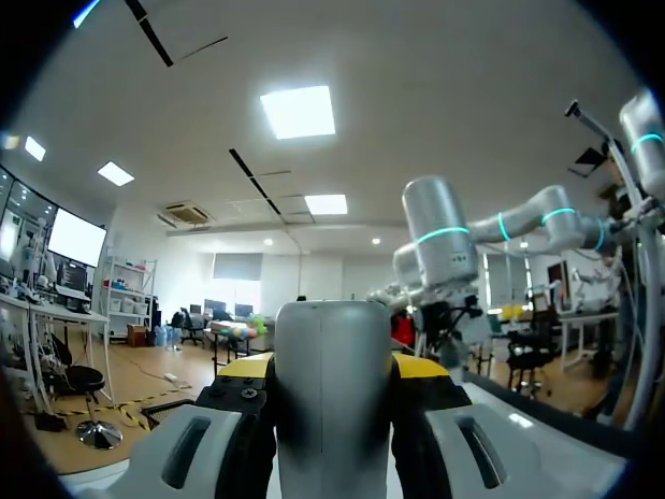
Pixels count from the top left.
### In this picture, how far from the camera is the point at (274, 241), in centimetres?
480.5

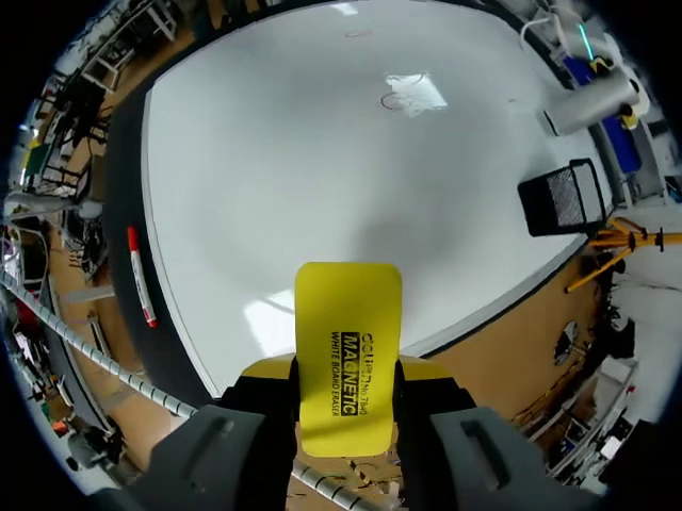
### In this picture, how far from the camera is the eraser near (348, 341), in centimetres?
9.0

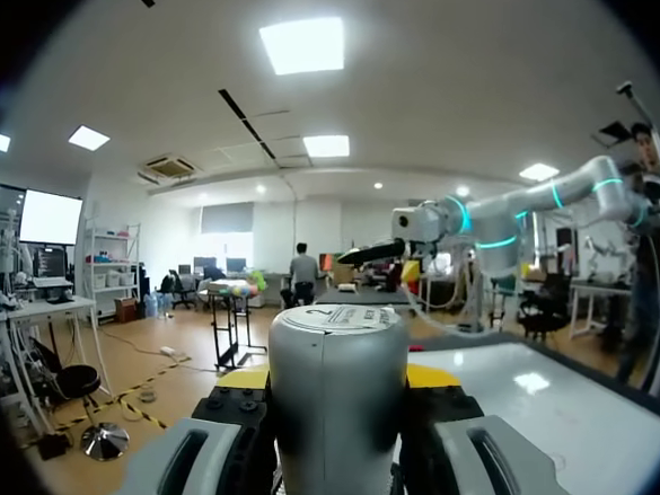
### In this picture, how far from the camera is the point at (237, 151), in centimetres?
317.2

